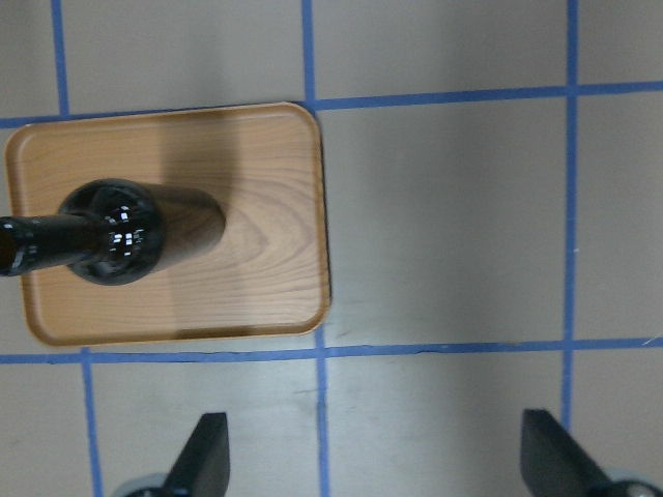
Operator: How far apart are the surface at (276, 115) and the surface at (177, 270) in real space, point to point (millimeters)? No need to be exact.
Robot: Roughly 181 mm.
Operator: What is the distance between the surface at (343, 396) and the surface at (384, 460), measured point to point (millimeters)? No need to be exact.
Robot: Roughly 80 mm.
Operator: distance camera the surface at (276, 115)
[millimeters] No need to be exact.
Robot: Roughly 456 mm.
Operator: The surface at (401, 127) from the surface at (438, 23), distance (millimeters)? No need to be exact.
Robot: Roughly 100 mm.
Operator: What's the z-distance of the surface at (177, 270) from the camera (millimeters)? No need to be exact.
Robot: Roughly 477 mm.
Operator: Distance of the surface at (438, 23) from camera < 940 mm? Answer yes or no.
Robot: Yes.
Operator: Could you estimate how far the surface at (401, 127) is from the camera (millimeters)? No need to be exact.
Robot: Roughly 454 mm.
